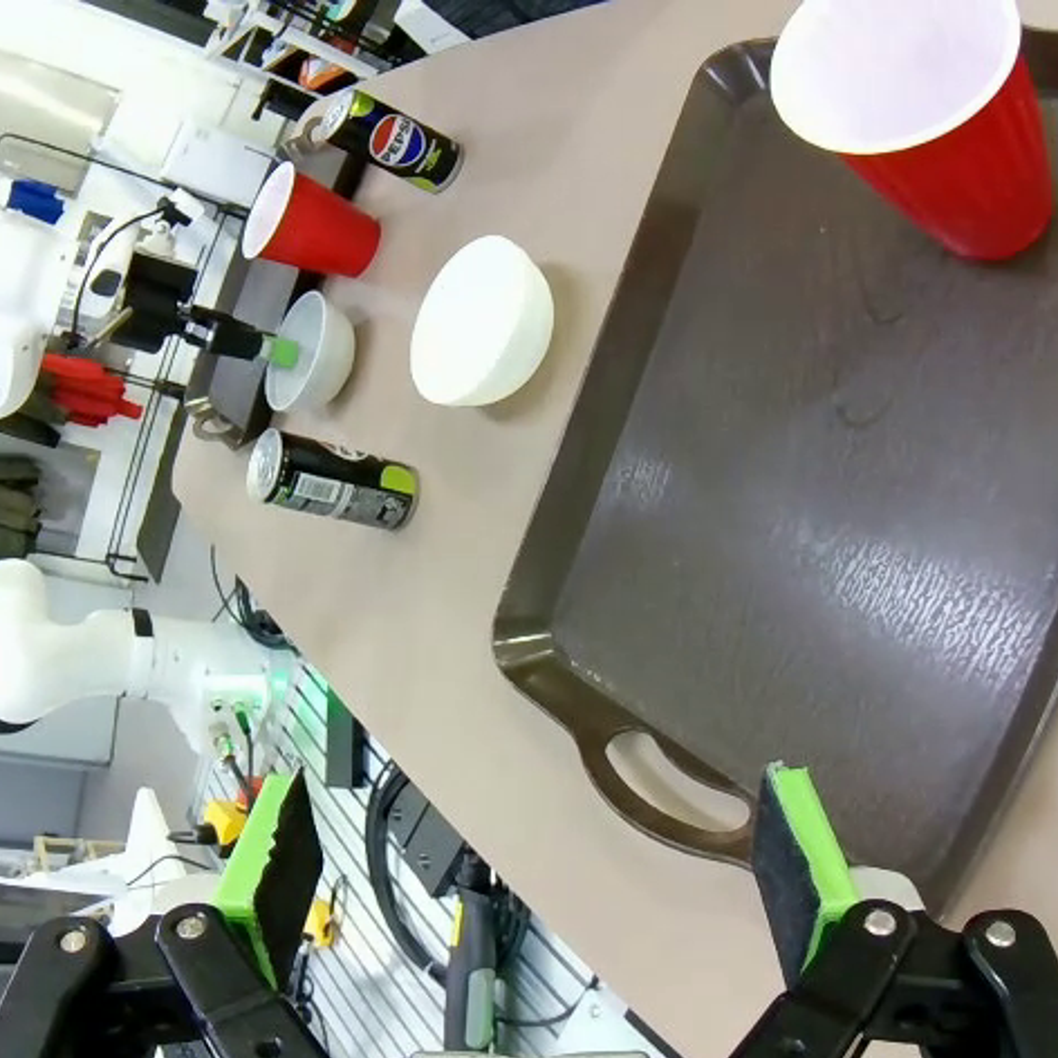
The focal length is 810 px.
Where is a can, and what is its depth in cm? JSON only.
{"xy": [312, 476], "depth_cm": 53.2}
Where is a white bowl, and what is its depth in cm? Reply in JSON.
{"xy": [485, 314], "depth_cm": 47.8}
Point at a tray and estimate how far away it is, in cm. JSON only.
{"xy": [819, 539], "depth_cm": 33.9}
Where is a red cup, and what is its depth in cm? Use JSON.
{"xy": [301, 225], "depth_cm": 66.9}
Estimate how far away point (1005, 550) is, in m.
0.274
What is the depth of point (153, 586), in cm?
434.2
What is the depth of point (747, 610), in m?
0.361
